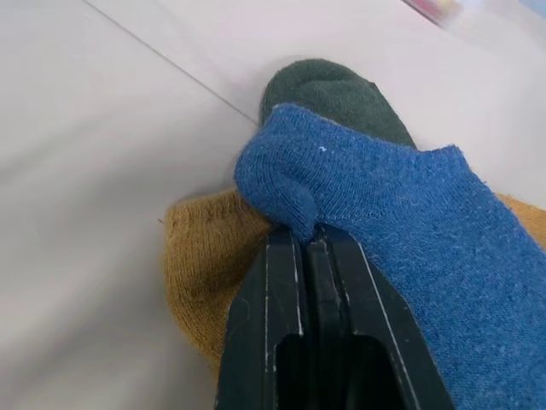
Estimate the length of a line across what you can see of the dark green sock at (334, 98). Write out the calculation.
True size ~ 6.0 cm
Endpoints: (265, 88), (390, 106)
Size in pixels = sqrt((390 - 265)**2 + (106 - 88)**2) = 126 px
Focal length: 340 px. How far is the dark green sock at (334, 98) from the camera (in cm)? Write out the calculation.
Depth = focal length * true size / size in pixels = 340 * 6.0 / 126 = 16.2 cm
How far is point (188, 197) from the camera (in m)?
0.11
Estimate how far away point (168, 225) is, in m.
0.10
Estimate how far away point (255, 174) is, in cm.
9.2
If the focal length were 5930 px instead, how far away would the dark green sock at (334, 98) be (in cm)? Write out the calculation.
Depth = focal length * true size / size in pixels = 5930 * 6.0 / 126 = 282.4 cm
